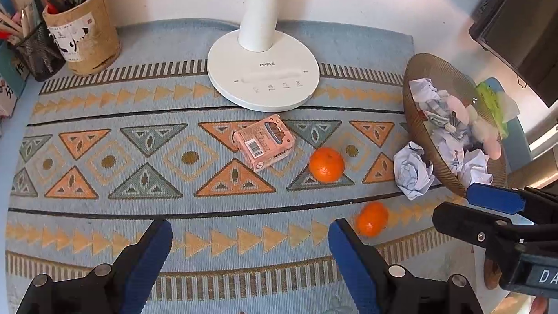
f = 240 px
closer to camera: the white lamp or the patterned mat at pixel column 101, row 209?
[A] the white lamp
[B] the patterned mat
B
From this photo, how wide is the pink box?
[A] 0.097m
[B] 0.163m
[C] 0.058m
C
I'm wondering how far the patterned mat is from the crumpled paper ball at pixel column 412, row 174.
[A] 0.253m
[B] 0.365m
B
